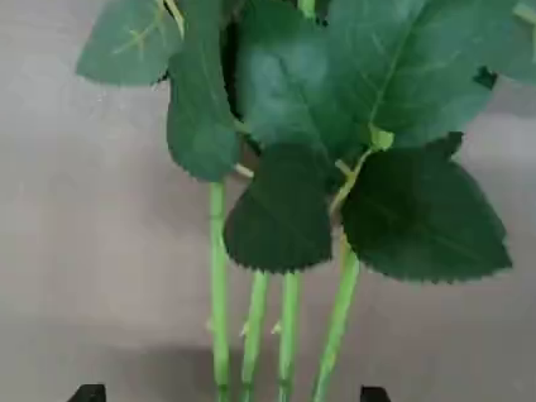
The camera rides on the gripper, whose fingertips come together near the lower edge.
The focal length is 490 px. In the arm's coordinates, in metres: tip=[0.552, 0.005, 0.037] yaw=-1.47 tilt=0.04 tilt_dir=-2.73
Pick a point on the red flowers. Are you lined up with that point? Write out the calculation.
Red flowers: pixel (285, 348)
Where the gripper would land: (240, 354)
Offset right in the picture: about 0.017 m
Offset up in the picture: about 0.003 m
Picture right, in the arm's axes = (cos(yaw), sin(yaw)) = (cos(-1.47), sin(-1.47)) = (0.101, -0.995)
Picture up, in the arm's axes = (-sin(yaw), cos(yaw)) = (0.995, 0.101)
Move = offset right * picture right + offset up * picture up = 0.017 * (0.101, -0.995) + 0.003 * (0.995, 0.101) = (0.005, -0.017) m
New position = tip + move = (0.552, 0.005) + (0.005, -0.017) = (0.557, -0.012) m
Distance to move = sqrt(0.005^2 + (-0.017)^2) = 0.018 m
Lined up (within 0.02 m)? 0.018 < 0.02, so yes
